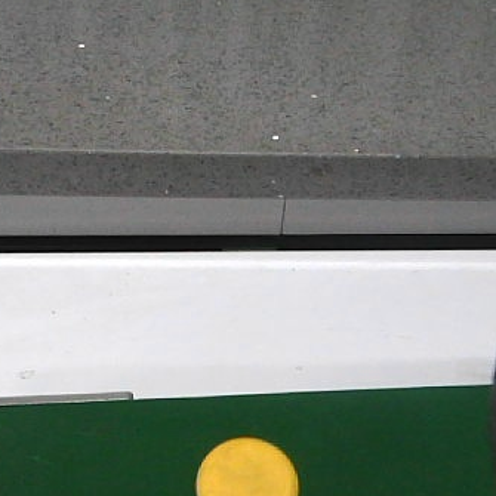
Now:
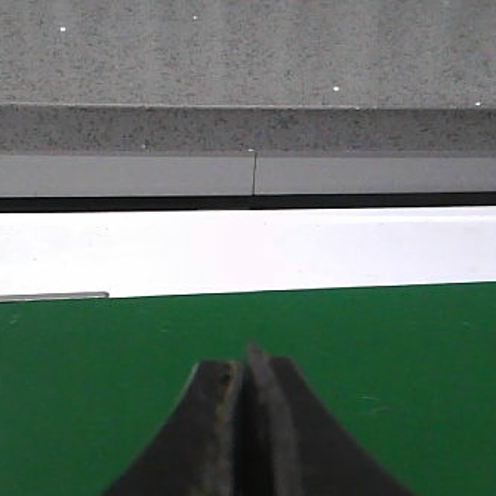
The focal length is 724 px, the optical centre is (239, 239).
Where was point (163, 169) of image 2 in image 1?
[188, 212]
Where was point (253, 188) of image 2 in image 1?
[282, 229]
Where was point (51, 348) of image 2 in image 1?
[71, 468]
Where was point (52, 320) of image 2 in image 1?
[72, 431]
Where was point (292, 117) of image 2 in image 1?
[327, 165]
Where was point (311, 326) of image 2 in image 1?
[348, 441]
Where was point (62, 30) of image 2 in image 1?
[81, 47]
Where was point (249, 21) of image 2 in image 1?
[280, 35]
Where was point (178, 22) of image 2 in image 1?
[204, 37]
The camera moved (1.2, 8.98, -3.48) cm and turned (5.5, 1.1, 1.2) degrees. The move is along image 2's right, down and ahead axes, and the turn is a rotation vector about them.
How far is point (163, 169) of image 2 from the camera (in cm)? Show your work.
Match in image 1: (188, 212)
Lens distortion: small
Without the rotation = (188, 212) rotated by (-5.5, -1.1, -1.2) degrees = (174, 283)
Parallax in y = 283 − 169 = 114 px
Pixels from centre = 283 − 239 = 44 px
Depth = (focal length × move down − pixels from centre × move ahead) ÷ parallax = (724 × 8.98 − 44 × (-3.48)) ÷ 114 = (6501.52 − (-153.12)) ÷ 114 = 6654.64 ÷ 114 = 58.4 cm
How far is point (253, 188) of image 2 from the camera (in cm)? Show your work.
Match in image 1: (282, 229)
Lens distortion: small
Without the rotation = (282, 229) rotated by (-5.5, -1.1, -1.2) degrees = (269, 298)
Parallax in y = 298 − 188 = 110 px
Pixels from centre = 298 − 239 = 59 px
Depth = (focal length × move down − pixels from centre × move ahead) ÷ parallax = (724 × 8.98 − 59 × (-3.48)) ÷ 110 = (6501.52 − (-205.32)) ÷ 110 = 6706.84 ÷ 110 = 61.0 cm
